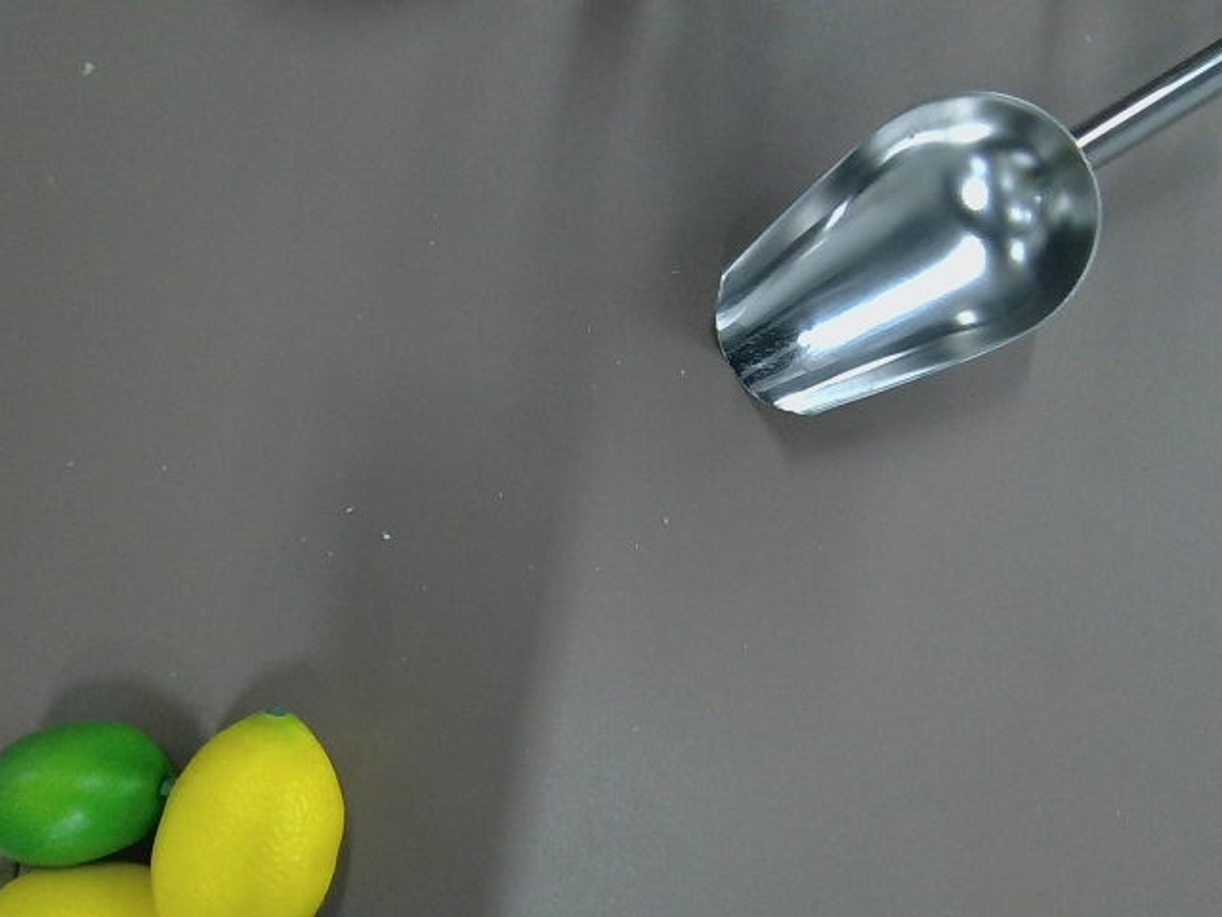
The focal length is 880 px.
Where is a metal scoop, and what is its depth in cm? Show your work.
Location: (948, 234)
Opposite edges: (926, 105), (1035, 324)
Size in pixels = sqrt((1035 - 926)^2 + (324 - 105)^2) = 245 px
True size: about 9.5 cm
Distance from the camera = focal length * true size / size in pixels = 880 * 9.5 / 245 = 34.1 cm
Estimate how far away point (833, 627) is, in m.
0.366
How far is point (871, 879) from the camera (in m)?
0.360
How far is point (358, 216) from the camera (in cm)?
38.1
